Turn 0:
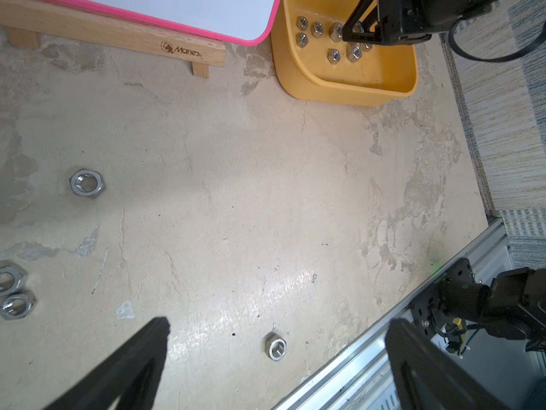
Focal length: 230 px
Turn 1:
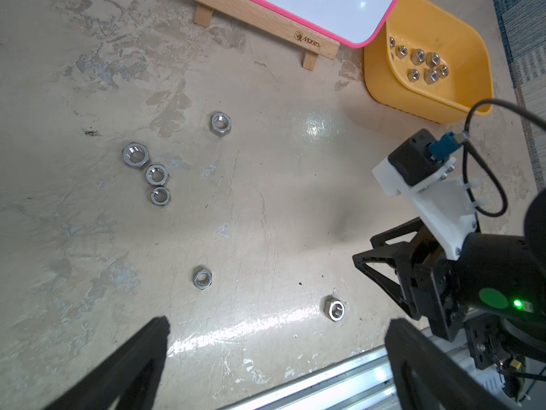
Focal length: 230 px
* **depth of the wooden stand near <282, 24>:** 11 inches
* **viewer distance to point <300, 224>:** 12 inches
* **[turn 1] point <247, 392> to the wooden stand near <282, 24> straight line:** 16 inches
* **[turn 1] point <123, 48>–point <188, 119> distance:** 4 inches
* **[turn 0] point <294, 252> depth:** 12 inches
